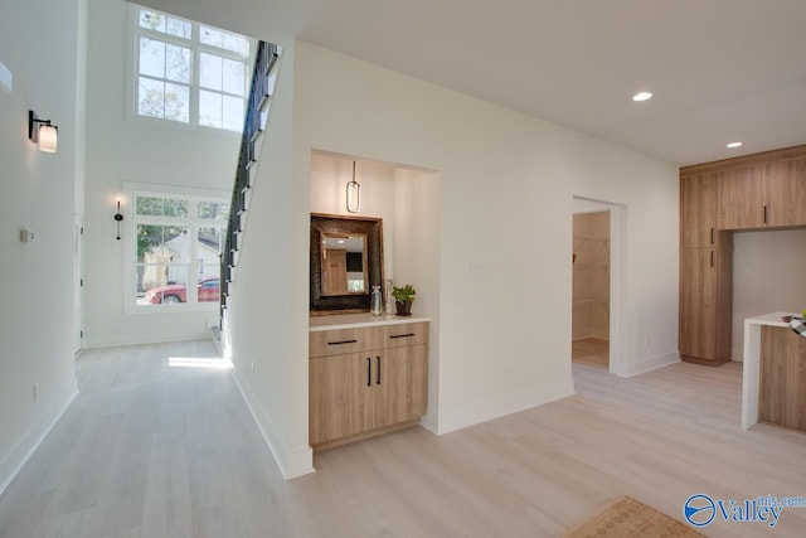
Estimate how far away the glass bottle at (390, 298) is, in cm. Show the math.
Edge pixels: (388, 278), (391, 314)
Physical size: about 32.3 cm
Apparent size = sqrt((391 - 388)^2 + (314 - 278)^2) = 36 px
Focal length: about 380 px
Depth = focal length * physical size / apparent size = 380 * 32.3 / 36 = 340.9 cm
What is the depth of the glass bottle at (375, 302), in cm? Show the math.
Edge pixels: (376, 286), (376, 315)
Physical size: about 25.9 cm
Apparent size = 315 - 286 = 29 px
Depth = focal length * physical size / apparent size = 380 * 25.9 / 29 = 339.4 cm
